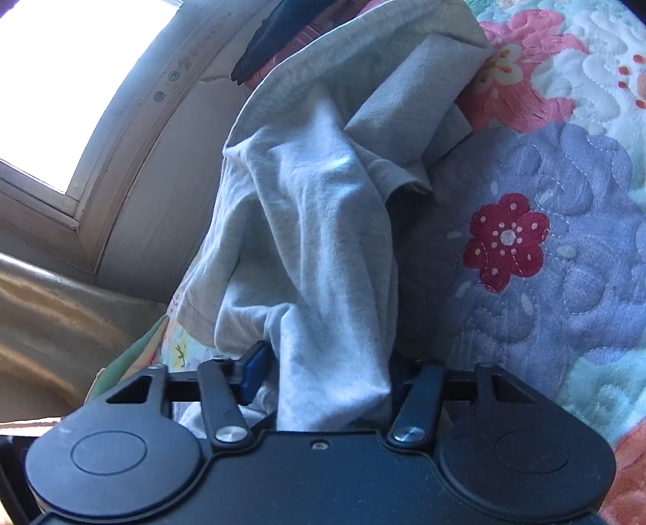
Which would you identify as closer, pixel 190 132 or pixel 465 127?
pixel 465 127

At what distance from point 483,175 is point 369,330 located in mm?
119

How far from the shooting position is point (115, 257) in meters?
0.754

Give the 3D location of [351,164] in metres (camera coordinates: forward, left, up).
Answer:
(0.121, -0.014, 0.050)

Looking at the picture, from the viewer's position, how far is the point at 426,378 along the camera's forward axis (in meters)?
0.082

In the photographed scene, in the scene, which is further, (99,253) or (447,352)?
(99,253)

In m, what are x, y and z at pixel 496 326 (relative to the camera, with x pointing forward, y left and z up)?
(0.118, -0.080, -0.020)

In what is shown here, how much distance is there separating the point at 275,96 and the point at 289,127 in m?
0.037

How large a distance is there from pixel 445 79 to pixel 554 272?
0.433 ft

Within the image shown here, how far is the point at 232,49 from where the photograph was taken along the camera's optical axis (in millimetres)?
632

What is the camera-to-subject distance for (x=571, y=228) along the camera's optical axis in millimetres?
97

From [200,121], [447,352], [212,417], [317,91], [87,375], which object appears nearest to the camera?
[212,417]

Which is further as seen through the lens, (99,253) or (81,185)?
(99,253)

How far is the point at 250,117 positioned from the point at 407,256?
0.451ft

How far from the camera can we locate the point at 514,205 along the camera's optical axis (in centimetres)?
12.5

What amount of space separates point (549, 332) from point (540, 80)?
159mm

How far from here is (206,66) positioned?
631 millimetres

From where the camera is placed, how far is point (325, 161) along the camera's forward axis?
13.0 centimetres

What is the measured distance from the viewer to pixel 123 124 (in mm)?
615

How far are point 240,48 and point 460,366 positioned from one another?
90.5cm

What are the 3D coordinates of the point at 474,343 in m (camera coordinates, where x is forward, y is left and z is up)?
(0.123, -0.072, -0.029)

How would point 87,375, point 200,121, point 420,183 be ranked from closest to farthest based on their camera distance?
1. point 420,183
2. point 87,375
3. point 200,121

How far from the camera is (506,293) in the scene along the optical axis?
0.386ft
